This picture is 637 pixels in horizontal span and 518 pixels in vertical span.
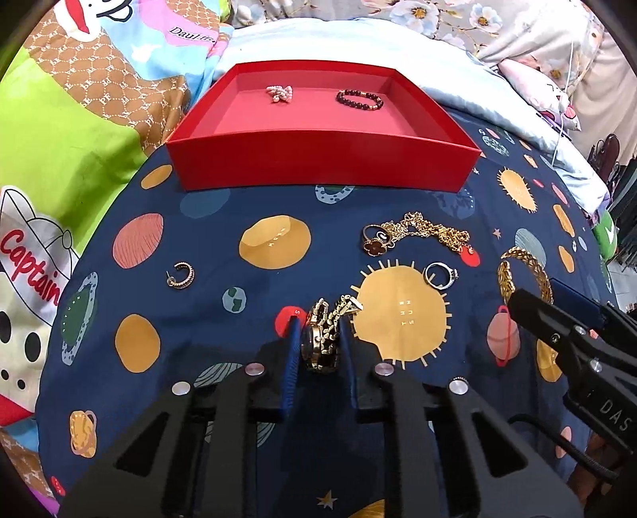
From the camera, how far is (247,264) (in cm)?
14.3

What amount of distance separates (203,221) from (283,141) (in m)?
0.078

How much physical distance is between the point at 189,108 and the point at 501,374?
0.447 meters

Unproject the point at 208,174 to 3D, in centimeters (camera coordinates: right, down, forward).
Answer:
(-8.3, -6.3, 16.2)

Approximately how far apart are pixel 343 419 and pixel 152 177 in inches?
9.73

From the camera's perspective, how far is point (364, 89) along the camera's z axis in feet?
1.003

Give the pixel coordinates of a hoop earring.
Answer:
[180,275]

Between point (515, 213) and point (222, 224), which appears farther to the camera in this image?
point (515, 213)

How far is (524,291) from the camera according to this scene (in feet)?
0.312

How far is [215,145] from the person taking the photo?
0.142 metres

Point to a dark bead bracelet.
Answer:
[359, 98]

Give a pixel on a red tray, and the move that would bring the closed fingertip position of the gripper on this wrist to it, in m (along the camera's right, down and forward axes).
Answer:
[323,159], offset (0.003, -0.104, 0.031)

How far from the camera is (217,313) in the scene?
0.126 metres

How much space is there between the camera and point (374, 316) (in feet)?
0.439

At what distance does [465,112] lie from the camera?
1.080ft

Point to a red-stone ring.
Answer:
(374, 240)

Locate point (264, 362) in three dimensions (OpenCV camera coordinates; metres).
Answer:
(-0.021, 0.039, 0.085)

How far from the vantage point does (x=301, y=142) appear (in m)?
0.147

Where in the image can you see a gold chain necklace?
(431, 231)

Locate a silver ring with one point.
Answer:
(440,275)

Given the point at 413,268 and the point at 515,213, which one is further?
the point at 515,213

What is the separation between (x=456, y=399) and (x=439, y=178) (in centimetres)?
17.3

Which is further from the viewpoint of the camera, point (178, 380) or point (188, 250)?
point (188, 250)
